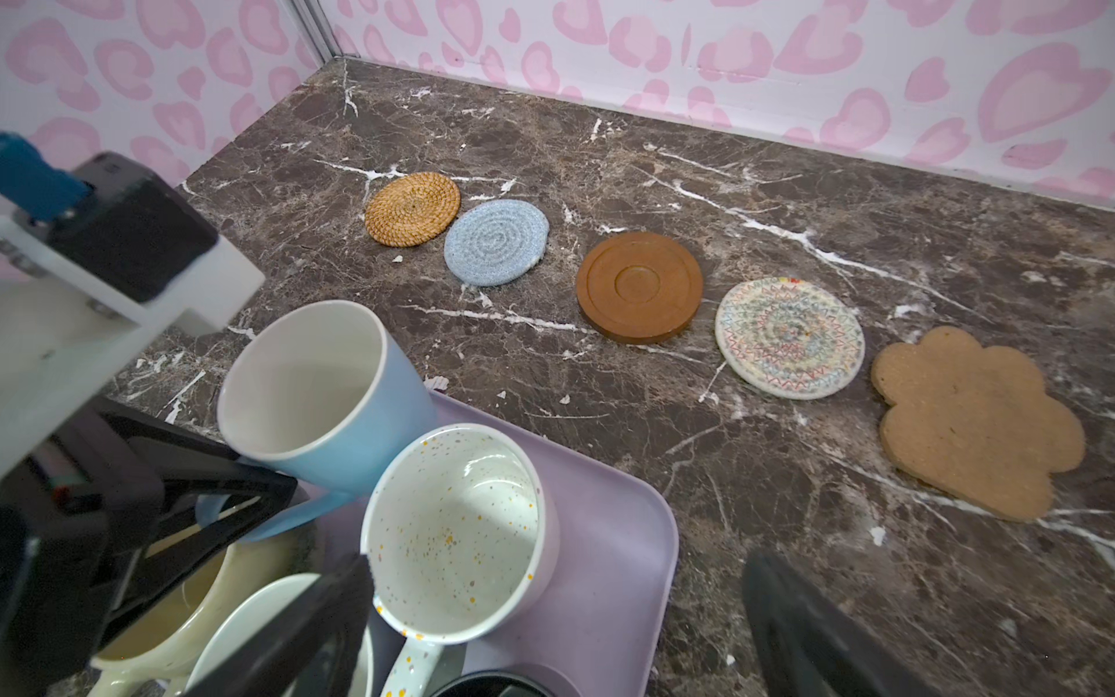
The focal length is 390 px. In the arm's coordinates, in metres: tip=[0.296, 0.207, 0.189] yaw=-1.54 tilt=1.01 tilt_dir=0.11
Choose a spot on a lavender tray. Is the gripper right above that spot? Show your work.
Lavender tray: pixel (608, 543)
Going straight down, the gripper lands at: (585, 587)
Gap right in the picture ≈ 0.017 m
Gap up in the picture ≈ 0.023 m
Picture right, in the arm's axes = (cos(yaw), sin(yaw)) = (cos(-1.54), sin(-1.54)) = (0.031, -1.000)
Picture up, in the arm's axes = (-sin(yaw), cos(yaw)) = (1.000, 0.031)
Move = gap right · picture right + gap up · picture up = 0.017 · (0.031, -1.000) + 0.023 · (1.000, 0.031) = (0.024, -0.016) m
Target = tip + move = (0.296, 0.207) + (0.024, -0.016) = (0.320, 0.191) m
Length of the move = √(0.024² + (-0.016)²) = 0.029 m
Lined up (within 0.02 m)? 0.029 ≥ 0.02, so no
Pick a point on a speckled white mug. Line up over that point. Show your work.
Speckled white mug: pixel (452, 530)
Going straight down, the gripper lands at: (585, 587)
Gap right in the picture ≈ -0.090 m
Gap up in the picture ≈ 0.033 m
Picture right, in the arm's axes = (cos(yaw), sin(yaw)) = (cos(-1.54), sin(-1.54)) = (0.031, -1.000)
Picture up, in the arm's axes = (-sin(yaw), cos(yaw)) = (1.000, 0.031)
Move = gap right · picture right + gap up · picture up = -0.090 · (0.031, -1.000) + 0.033 · (1.000, 0.031) = (0.030, 0.091) m
Target = tip + move = (0.296, 0.207) + (0.030, 0.091) = (0.326, 0.298) m
Length of the move = √(0.030² + 0.091²) = 0.096 m
Lined up before moving (within 0.02 m)? 0.096 ≥ 0.02, so no
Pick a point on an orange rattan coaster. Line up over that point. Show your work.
Orange rattan coaster: pixel (413, 209)
Going straight down, the gripper lands at: (585, 587)
Gap right in the picture ≈ -0.171 m
Gap up in the picture ≈ 0.338 m
Picture right, in the arm's axes = (cos(yaw), sin(yaw)) = (cos(-1.54), sin(-1.54)) = (0.031, -1.000)
Picture up, in the arm's axes = (-sin(yaw), cos(yaw)) = (1.000, 0.031)
Move = gap right · picture right + gap up · picture up = -0.171 · (0.031, -1.000) + 0.338 · (1.000, 0.031) = (0.333, 0.181) m
Target = tip + move = (0.296, 0.207) + (0.333, 0.181) = (0.629, 0.388) m
Length of the move = √(0.333² + 0.181²) = 0.379 m
Lined up before moving (within 0.02 m)? 0.379 ≥ 0.02, so no
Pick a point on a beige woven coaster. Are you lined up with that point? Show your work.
Beige woven coaster: pixel (788, 337)
Going straight down, the gripper lands at: (585, 587)
Gap right in the picture ≈ 0.168 m
Gap up in the picture ≈ 0.158 m
Picture right, in the arm's axes = (cos(yaw), sin(yaw)) = (cos(-1.54), sin(-1.54)) = (0.031, -1.000)
Picture up, in the arm's axes = (-sin(yaw), cos(yaw)) = (1.000, 0.031)
Move = gap right · picture right + gap up · picture up = 0.168 · (0.031, -1.000) + 0.158 · (1.000, 0.031) = (0.163, -0.163) m
Target = tip + move = (0.296, 0.207) + (0.163, -0.163) = (0.459, 0.044) m
Length of the move = √(0.163² + (-0.163)²) = 0.231 m
Lined up (within 0.02 m)? 0.231 ≥ 0.02, so no
